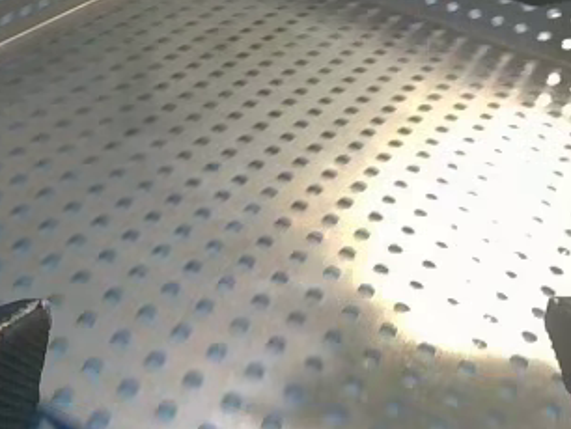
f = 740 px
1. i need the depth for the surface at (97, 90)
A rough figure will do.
~15 inches
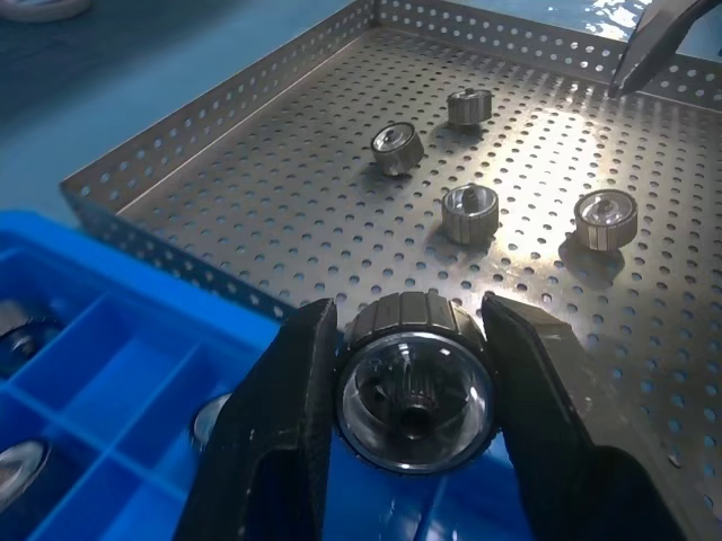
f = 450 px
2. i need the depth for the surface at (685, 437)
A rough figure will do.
~8 inches
